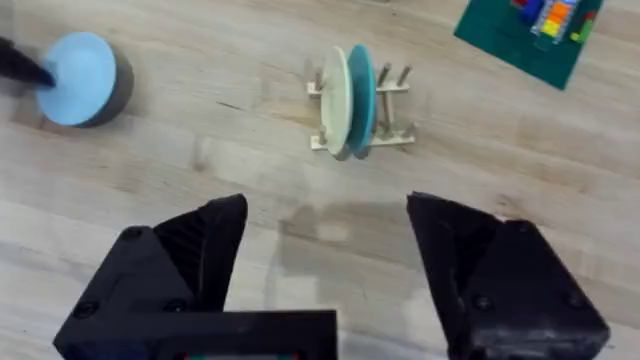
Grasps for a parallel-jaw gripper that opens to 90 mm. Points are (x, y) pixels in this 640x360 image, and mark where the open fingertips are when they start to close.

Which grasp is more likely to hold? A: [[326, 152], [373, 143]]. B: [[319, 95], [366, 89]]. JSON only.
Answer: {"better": "B", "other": "off_balance"}

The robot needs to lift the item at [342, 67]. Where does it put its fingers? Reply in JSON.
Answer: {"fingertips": [[316, 99], [369, 90]]}

